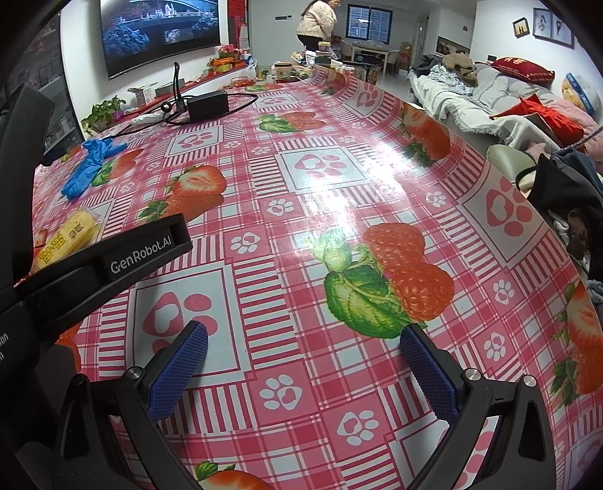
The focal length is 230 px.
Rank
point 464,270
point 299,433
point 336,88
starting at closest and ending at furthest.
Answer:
point 299,433 < point 464,270 < point 336,88

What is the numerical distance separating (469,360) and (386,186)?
0.149 m

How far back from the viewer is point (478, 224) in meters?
0.145

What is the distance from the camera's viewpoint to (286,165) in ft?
0.663

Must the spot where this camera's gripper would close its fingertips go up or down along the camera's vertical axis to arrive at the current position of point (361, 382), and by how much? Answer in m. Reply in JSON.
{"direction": "down", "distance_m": 0.024}

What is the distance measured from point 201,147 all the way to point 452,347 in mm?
301

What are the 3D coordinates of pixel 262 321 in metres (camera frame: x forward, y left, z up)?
(0.116, 0.022, -0.033)

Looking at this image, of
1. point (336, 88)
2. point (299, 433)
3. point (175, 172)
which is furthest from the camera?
point (336, 88)

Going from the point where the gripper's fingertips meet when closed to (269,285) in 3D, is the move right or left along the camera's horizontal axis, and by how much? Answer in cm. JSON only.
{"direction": "left", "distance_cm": 2.1}

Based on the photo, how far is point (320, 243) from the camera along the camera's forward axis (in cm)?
14.8

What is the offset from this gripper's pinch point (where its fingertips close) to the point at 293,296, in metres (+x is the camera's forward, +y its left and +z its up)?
(-0.004, 0.007, 0.015)

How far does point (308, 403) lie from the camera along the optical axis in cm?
9.3

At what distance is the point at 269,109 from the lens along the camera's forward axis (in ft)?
1.015

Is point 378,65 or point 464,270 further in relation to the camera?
point 378,65

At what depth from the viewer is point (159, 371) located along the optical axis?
66 mm

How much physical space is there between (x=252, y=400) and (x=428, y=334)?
0.099 m

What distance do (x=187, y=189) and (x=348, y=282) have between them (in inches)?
6.24

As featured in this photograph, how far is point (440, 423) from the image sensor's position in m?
0.081

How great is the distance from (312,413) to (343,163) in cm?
20.1

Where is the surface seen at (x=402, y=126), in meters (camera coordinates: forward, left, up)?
(0.214, -0.110, 0.146)

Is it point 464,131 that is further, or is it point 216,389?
point 464,131

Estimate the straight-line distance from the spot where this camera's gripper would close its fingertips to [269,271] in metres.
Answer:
0.036

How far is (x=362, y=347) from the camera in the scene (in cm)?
10.9

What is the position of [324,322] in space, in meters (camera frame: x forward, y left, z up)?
(0.117, -0.011, -0.034)

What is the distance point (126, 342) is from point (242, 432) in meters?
0.085

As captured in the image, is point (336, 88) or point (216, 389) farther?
point (336, 88)

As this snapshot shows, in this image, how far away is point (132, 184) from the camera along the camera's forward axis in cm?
19.5
